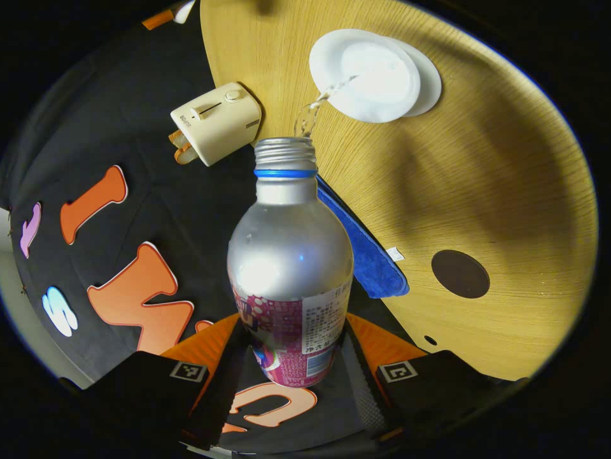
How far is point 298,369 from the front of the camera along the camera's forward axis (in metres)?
0.100

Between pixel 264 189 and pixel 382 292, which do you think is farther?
pixel 382 292

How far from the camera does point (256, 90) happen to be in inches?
12.66

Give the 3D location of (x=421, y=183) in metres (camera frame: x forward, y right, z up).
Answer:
(0.200, 0.133, 0.060)

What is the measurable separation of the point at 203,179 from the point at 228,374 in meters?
0.541

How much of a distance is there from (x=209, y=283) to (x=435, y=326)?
1.864 ft

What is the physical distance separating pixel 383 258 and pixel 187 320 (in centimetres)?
46.8

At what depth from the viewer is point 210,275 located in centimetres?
42.7

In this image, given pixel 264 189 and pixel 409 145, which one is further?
pixel 409 145

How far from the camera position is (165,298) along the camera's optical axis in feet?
1.240

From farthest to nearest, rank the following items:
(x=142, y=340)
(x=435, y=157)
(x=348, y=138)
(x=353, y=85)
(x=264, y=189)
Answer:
(x=142, y=340), (x=348, y=138), (x=435, y=157), (x=353, y=85), (x=264, y=189)

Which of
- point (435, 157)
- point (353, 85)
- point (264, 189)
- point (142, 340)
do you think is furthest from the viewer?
point (142, 340)

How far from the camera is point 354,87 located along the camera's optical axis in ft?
0.391

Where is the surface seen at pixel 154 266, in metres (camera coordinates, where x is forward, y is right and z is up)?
(0.387, -0.365, -0.102)

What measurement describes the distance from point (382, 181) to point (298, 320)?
23.6 centimetres

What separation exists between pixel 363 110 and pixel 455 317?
428mm

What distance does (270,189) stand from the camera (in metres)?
0.083

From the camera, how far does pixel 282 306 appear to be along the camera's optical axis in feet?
0.262

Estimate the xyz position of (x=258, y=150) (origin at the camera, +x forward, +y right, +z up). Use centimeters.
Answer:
(8.1, -2.0, 3.9)

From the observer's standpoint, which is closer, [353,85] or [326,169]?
[353,85]

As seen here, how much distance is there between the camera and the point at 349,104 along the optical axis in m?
0.135

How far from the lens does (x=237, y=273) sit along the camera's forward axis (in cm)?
8.4

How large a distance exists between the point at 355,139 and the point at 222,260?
39.8cm
